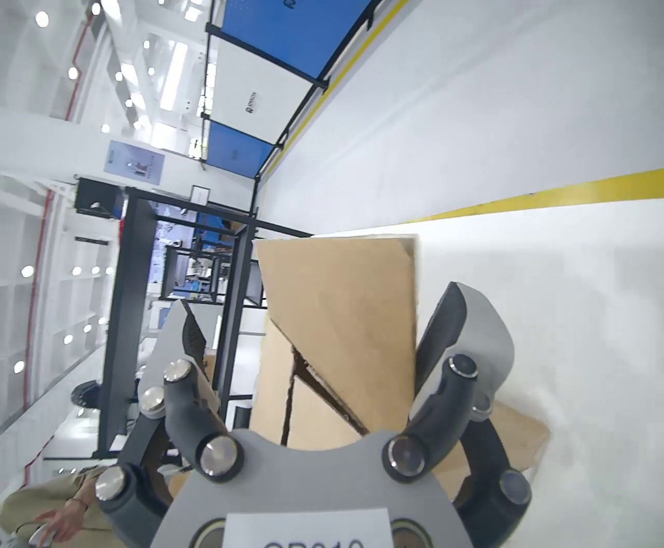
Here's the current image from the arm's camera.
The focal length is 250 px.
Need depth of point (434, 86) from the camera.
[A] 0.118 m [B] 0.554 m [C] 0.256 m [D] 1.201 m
[D] 1.201 m

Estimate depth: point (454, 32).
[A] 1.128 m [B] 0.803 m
[A] 1.128 m

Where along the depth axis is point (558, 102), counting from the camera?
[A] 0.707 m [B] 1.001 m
[A] 0.707 m

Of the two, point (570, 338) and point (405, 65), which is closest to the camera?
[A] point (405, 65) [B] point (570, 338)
[B] point (570, 338)

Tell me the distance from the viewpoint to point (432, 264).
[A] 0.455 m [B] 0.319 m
[B] 0.319 m

